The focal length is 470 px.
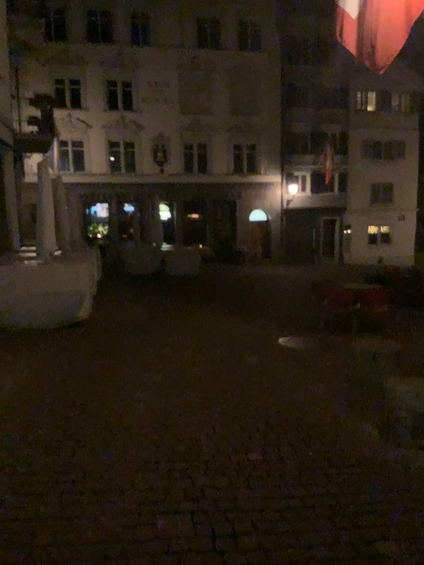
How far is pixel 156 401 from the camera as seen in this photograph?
4051 mm

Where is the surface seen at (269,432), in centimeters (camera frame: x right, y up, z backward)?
(43, -116, -352)

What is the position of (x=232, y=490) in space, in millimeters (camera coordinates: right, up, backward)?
(119, -1220, -2707)

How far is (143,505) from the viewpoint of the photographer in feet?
8.31

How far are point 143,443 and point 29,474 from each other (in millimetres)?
758

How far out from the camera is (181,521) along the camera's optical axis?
2410mm

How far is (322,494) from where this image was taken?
2.70 meters

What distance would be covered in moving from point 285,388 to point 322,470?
1555 millimetres

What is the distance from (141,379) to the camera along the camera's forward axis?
4609mm

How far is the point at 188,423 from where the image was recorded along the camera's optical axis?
3.62 metres

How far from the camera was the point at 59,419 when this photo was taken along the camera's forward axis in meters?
3.60

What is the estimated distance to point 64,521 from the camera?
239cm

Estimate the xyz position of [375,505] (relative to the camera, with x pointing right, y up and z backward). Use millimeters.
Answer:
(902, -1259, -2604)

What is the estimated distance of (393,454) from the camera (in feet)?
10.4
